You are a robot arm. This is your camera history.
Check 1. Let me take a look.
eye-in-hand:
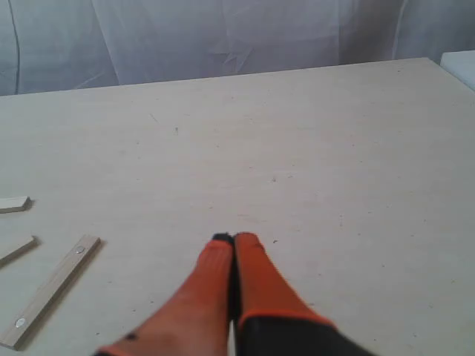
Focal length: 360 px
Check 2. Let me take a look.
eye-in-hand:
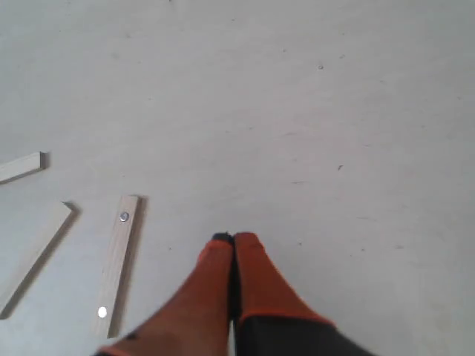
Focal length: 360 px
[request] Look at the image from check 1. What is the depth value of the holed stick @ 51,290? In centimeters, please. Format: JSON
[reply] {"answer_cm": 32.1}
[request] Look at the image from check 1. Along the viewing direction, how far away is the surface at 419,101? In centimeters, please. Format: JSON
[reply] {"answer_cm": 53.8}
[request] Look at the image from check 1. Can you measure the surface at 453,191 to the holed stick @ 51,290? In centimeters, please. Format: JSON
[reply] {"answer_cm": 39.8}
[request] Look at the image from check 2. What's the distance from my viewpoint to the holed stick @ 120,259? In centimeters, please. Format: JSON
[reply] {"answer_cm": 30.9}
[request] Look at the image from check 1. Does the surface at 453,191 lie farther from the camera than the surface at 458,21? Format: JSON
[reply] {"answer": false}
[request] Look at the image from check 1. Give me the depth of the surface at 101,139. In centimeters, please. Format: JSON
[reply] {"answer_cm": 52.7}
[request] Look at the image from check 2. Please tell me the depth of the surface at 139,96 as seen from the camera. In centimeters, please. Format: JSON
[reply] {"answer_cm": 36.2}
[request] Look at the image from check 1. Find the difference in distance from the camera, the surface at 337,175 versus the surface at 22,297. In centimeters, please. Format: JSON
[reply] {"answer_cm": 9.9}
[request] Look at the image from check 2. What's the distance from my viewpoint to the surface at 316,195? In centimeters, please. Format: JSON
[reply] {"answer_cm": 28.3}
